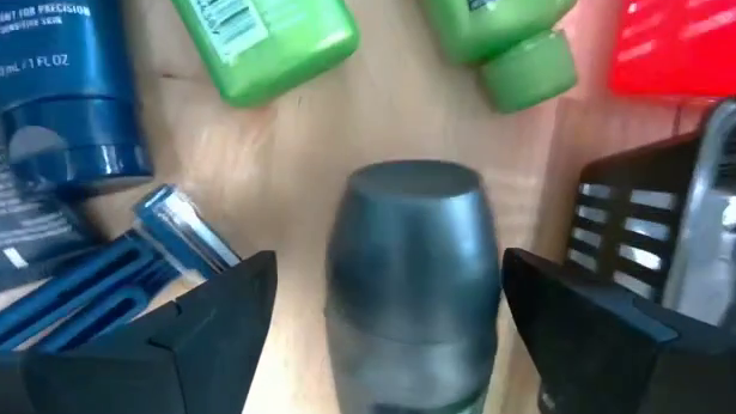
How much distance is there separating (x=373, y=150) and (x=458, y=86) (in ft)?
0.10

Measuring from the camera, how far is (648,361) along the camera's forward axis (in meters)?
0.06

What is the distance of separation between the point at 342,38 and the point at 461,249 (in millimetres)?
56

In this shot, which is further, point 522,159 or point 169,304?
point 522,159

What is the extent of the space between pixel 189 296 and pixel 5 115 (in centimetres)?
6.3

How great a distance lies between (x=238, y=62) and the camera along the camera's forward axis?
0.295 ft

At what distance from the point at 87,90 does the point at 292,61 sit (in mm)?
48

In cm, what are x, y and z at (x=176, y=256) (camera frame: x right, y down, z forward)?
(-5.4, 1.4, 10.9)

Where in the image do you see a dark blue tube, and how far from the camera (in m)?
(53, 99), 0.087 m

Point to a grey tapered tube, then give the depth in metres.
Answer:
(413,267), 0.078 metres

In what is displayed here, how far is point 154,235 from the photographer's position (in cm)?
10.7

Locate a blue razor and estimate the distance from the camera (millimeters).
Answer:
(89, 290), 104 millimeters

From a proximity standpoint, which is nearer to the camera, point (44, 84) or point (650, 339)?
point (650, 339)

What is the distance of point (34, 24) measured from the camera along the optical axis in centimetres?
8.5

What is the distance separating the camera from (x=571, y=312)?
0.08m

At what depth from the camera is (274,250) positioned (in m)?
0.11

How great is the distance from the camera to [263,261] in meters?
0.10

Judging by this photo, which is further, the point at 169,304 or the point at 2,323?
the point at 2,323

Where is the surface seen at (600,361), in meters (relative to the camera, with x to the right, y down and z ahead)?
(0.043, 0.028, 0.071)

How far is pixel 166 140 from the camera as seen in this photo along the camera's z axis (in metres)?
0.10
